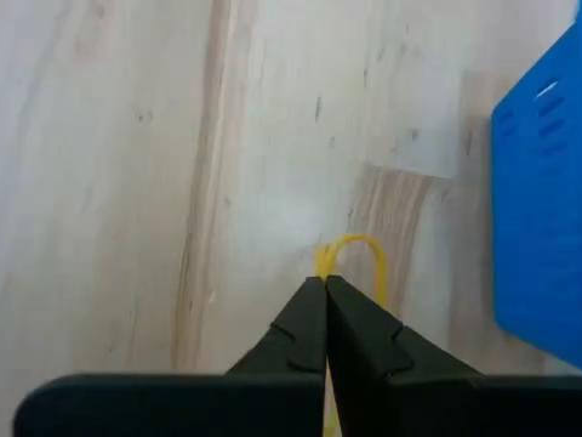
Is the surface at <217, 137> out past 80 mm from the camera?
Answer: yes
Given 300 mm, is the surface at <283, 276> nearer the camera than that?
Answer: yes
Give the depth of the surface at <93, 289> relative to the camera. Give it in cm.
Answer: 11.7 cm
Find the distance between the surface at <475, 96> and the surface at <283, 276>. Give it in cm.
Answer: 10.2 cm
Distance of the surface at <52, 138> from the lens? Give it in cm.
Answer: 12.1 cm
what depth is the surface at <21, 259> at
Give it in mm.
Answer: 114 mm
